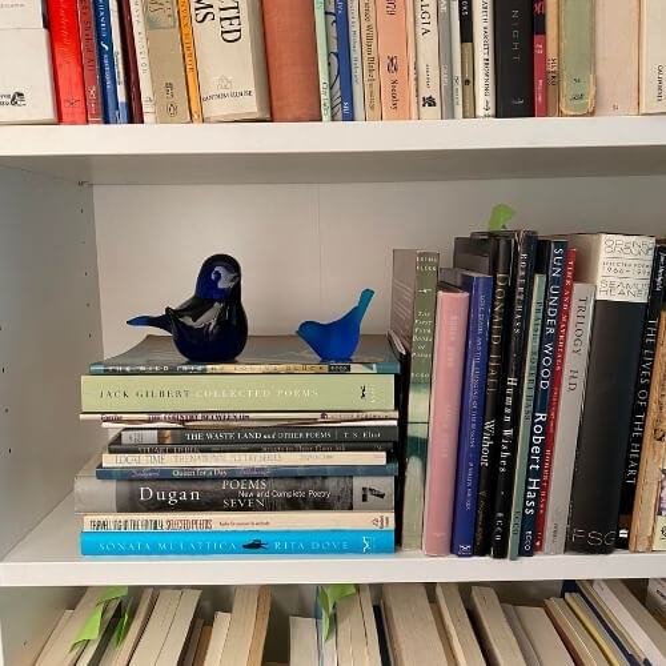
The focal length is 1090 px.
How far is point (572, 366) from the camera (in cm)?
76.0
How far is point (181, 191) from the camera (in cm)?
96.9
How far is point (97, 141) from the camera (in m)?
0.736
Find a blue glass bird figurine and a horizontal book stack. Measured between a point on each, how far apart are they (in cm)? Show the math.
Blue glass bird figurine: at (208, 315), depth ≈ 79.9 cm
Horizontal book stack: at (240, 453), depth ≈ 78.4 cm
Offset across the image ≈ 10.3 cm
Depth offset = 79.9 - 78.4 = 1.5 cm
Distance = √(offset across the image² + depth offset²) = √(10.3² + 1.5²) = 10.4 cm
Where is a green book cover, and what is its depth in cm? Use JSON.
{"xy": [236, 392], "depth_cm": 77.4}
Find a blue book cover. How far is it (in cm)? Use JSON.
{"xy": [542, 385], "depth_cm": 76.1}
